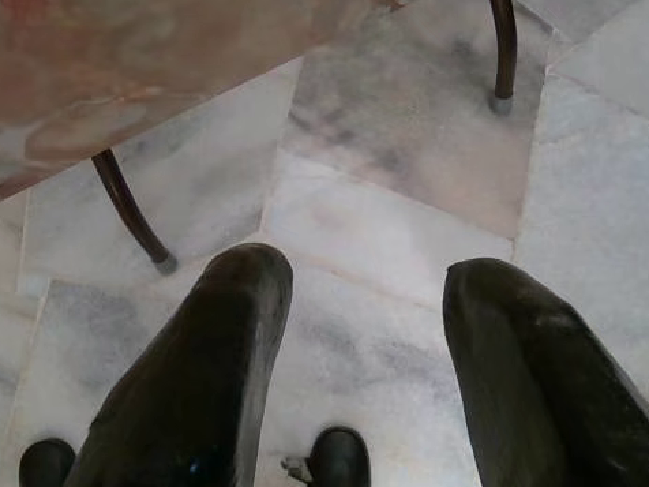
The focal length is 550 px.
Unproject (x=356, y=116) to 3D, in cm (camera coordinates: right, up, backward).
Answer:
(4.1, 16.7, -71.4)

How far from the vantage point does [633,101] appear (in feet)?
2.33

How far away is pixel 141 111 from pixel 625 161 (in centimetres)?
59.2

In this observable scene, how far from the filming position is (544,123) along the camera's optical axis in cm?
70.6

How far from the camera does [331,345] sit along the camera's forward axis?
659 millimetres

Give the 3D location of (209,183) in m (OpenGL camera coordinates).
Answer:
(-0.151, 0.079, -0.705)

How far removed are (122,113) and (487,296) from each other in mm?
417

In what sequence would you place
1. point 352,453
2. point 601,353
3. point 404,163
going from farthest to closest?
point 404,163, point 352,453, point 601,353

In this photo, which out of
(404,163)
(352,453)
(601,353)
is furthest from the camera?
(404,163)

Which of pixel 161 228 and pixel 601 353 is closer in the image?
pixel 601 353

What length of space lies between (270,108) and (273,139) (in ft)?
0.15

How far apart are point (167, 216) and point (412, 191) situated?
316 mm

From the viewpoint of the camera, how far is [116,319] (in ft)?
2.22

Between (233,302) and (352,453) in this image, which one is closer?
(233,302)

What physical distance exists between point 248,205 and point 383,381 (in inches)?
10.84

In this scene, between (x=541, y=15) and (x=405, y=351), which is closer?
(x=405, y=351)

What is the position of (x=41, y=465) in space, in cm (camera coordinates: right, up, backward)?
(-32.8, -25.7, -62.2)

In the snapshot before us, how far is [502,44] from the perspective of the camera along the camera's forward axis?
0.62m

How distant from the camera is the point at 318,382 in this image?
0.65m

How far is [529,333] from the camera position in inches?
2.77

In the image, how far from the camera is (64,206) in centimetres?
70.7

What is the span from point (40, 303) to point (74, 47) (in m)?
0.44

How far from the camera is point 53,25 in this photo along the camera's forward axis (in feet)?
1.08
